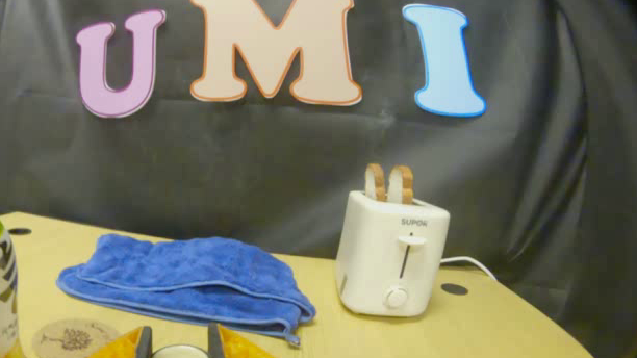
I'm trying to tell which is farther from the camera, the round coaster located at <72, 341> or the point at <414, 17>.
point at <414, 17>

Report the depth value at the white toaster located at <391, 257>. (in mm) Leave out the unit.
423

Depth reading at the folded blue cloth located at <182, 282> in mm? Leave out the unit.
380

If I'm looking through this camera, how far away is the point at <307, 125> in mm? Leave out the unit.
712

